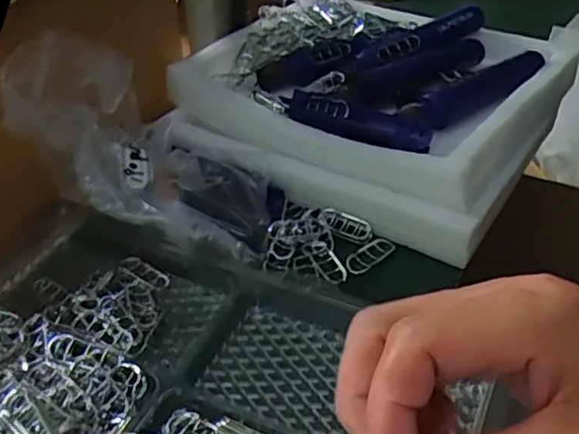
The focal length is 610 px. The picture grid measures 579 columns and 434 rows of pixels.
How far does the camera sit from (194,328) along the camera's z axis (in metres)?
0.494

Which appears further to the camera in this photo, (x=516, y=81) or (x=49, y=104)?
(x=516, y=81)

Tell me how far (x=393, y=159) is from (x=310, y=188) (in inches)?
3.32

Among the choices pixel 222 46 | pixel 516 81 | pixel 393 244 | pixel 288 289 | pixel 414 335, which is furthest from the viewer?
pixel 222 46

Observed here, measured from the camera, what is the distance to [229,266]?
20.08 inches

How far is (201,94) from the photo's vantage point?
0.690 metres

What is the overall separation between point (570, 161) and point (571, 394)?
1049 mm

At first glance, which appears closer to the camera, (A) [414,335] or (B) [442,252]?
(A) [414,335]

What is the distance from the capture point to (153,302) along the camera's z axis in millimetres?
506

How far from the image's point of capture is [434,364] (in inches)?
7.64

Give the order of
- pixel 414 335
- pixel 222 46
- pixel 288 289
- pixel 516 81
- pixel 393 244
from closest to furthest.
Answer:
1. pixel 414 335
2. pixel 288 289
3. pixel 393 244
4. pixel 516 81
5. pixel 222 46

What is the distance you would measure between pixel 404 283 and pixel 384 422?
339 millimetres

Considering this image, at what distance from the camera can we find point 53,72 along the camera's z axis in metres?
0.520

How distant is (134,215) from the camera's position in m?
0.523

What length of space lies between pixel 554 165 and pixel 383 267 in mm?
768

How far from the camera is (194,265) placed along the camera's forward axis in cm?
52.3

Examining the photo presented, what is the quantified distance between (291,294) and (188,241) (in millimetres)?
110

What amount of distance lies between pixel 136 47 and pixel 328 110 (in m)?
0.210

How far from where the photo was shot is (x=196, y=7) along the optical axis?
759mm

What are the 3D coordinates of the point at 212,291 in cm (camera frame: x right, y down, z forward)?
(-6.5, 6.3, 51.6)

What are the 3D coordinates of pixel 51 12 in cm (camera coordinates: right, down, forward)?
(-20.4, -17.5, 52.8)

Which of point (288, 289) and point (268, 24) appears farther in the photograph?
point (268, 24)

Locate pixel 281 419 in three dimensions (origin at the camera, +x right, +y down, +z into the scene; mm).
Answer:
(-6, 139, 420)
